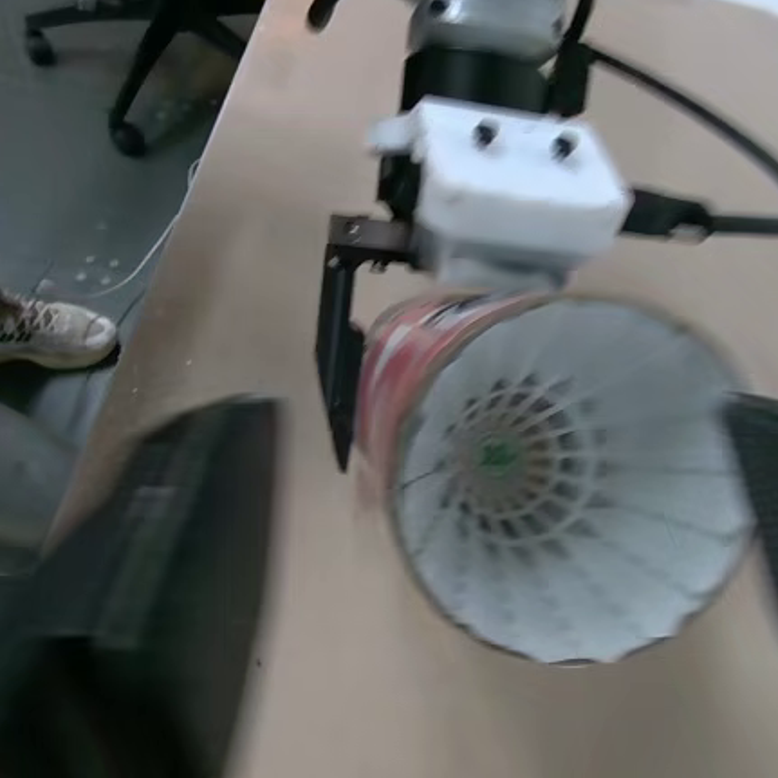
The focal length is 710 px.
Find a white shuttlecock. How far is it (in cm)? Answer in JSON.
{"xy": [571, 515], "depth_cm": 15.3}
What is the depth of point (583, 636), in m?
0.127
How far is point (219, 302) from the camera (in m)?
0.308
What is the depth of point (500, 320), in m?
0.122
